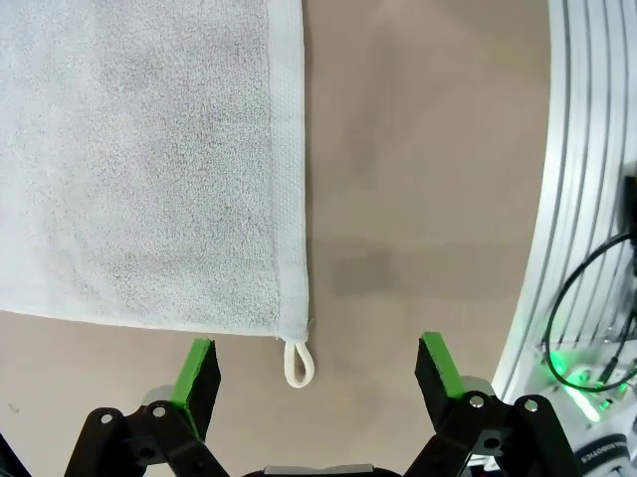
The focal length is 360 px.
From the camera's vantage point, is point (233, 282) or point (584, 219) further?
point (584, 219)

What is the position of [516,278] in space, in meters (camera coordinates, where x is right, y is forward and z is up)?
(0.121, 0.196, -0.020)

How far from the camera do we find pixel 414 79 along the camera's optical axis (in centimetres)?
16.2

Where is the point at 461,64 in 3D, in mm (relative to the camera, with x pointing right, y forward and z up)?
(73, 157, 92)

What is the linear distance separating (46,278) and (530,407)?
11.77 inches

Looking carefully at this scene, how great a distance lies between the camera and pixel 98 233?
0.202 metres

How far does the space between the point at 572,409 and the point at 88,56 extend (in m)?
0.576

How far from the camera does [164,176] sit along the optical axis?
187 mm

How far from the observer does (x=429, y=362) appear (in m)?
0.119

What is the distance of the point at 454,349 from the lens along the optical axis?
215mm

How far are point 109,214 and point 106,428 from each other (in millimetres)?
152

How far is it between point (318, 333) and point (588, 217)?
32.6 cm

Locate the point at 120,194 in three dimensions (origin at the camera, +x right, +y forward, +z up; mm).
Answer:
(-117, 192, 30)

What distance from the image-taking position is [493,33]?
14.9 centimetres

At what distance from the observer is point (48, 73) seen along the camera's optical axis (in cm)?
16.6

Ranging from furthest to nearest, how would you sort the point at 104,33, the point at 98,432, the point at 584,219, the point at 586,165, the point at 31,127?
the point at 584,219 → the point at 586,165 → the point at 31,127 → the point at 104,33 → the point at 98,432

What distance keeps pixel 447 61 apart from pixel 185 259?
0.181 m

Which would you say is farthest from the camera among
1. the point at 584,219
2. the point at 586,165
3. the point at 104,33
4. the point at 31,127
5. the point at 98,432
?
the point at 584,219

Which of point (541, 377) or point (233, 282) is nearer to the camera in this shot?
point (233, 282)

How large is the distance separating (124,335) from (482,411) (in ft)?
0.761

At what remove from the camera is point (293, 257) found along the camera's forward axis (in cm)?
19.9

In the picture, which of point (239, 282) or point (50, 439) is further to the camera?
point (50, 439)

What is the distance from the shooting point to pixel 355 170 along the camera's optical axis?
0.181m
